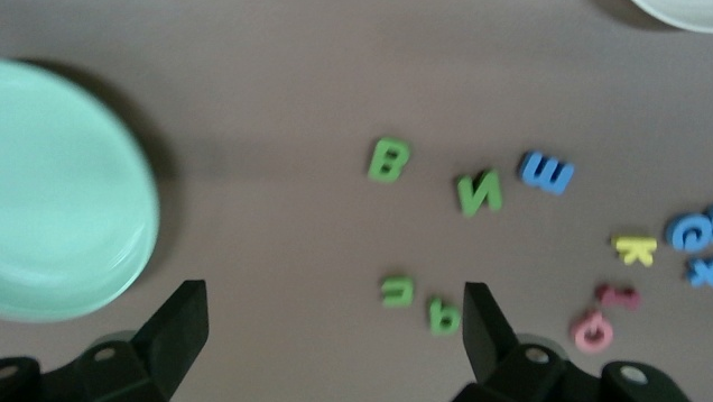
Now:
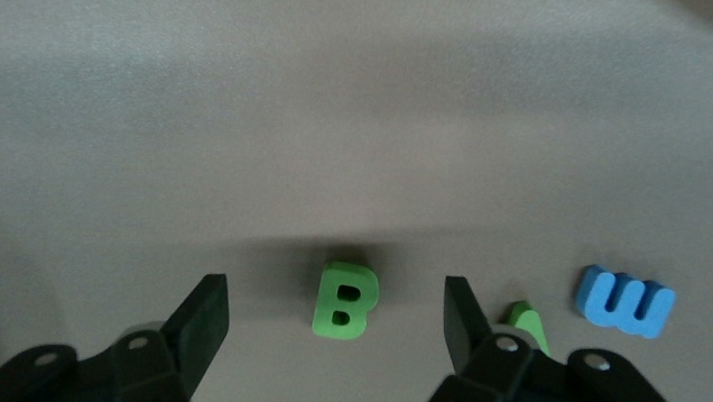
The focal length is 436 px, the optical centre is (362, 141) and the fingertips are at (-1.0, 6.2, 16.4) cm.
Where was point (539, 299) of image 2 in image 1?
[498, 168]
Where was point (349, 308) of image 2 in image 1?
[391, 162]
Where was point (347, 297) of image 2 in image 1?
[390, 157]
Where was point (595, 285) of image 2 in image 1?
[530, 160]
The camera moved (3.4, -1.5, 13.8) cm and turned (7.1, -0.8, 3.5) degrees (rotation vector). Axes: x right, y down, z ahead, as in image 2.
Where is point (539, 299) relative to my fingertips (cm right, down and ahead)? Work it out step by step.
In image 1: (498, 168)
Lens distortion: small
With the camera's turn undone = (498, 168) rotated by (-7.1, 0.8, -3.5) degrees = (510, 214)
Parallax in y = 214 - 299 = -85 px
Pixels from centre = 214 - 141 = 73 px
Depth = (focal length * move down - pixels from centre * move ahead) / parallax = (436 * (-1.5) - 73 * 13.8) / (-85) = (-654 - 1007.4) / (-85) = -1661.4 / (-85) = 19.5 cm
Right of the camera = (x - centre x) * depth / focal length = (539 - 362) * 19.5 / 436 = 7.9 cm
Down from the camera = (y - centre y) * depth / focal length = (299 - 141) * 19.5 / 436 = 7.1 cm
Offset = (right, down, depth) - fingertips = (7.9, 7.1, 19.5) - (-1.0, 6.2, 16.4) = (8.9, 0.9, 3.1) cm
Would closing now pinch that exact spot? no
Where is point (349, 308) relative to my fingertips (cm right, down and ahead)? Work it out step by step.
In image 1: (391, 162)
Lens distortion: small
With the camera's turn undone = (391, 162) rotated by (-7.1, 0.8, -3.5) degrees = (400, 215)
Parallax in y = 215 - 308 = -93 px
Pixels from centre = 215 - 141 = 74 px
Depth = (focal length * move down - pixels from centre * move ahead) / parallax = (436 * (-1.5) - 74 * 13.8) / (-93) = (-654 - 1021.2) / (-93) = -1675.2 / (-93) = 18.0 cm
Right of the camera = (x - centre x) * depth / focal length = (349 - 362) * 18.0 / 436 = -0.5 cm
Down from the camera = (y - centre y) * depth / focal length = (308 - 141) * 18.0 / 436 = 6.9 cm
Offset = (right, down, depth) - fingertips = (-0.5, 6.9, 18.0) - (-1.0, 6.2, 16.4) = (0.5, 0.7, 1.6) cm
Would closing now pinch that exact spot? no
